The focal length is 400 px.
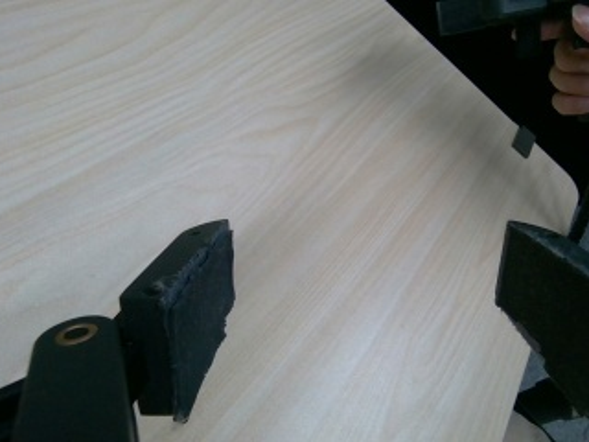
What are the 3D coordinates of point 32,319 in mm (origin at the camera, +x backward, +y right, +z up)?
(-189, -117, -44)

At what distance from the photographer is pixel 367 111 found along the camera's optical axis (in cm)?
33.4

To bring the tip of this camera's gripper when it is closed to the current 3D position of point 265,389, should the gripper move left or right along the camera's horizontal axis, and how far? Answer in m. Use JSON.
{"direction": "left", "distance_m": 0.035}

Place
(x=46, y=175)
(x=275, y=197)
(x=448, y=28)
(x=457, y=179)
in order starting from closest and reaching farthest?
1. (x=46, y=175)
2. (x=275, y=197)
3. (x=448, y=28)
4. (x=457, y=179)

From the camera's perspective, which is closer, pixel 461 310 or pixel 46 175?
pixel 46 175

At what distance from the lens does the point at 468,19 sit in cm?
28.7

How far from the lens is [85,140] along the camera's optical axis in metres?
0.236

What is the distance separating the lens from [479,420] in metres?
0.239

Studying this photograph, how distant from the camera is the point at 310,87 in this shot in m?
0.322

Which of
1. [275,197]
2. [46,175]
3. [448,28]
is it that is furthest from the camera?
[448,28]

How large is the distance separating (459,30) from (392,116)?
8.4 centimetres

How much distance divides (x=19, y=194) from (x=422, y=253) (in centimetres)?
24.4

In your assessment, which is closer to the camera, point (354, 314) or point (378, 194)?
point (354, 314)

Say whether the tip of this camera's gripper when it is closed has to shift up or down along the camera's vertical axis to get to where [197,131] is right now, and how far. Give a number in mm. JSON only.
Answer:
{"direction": "up", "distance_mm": 65}

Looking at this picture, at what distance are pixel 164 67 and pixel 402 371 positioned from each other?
25.2 cm

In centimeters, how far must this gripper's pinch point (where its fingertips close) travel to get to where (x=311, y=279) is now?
13.6

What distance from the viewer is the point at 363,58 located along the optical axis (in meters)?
0.366

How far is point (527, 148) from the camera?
15.60 inches

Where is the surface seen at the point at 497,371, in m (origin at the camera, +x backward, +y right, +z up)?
(-0.261, 0.139, -0.103)

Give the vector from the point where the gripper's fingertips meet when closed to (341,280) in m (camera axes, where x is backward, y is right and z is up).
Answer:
(-0.139, 0.010, -0.030)

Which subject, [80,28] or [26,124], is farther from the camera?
[80,28]

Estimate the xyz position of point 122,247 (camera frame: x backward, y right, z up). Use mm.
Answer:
(-216, -89, -14)

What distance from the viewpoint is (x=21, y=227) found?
0.205 meters

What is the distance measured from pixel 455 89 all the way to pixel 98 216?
350mm

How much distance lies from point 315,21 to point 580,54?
220mm

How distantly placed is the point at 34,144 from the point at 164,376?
211 mm

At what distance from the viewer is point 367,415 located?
21.8 cm
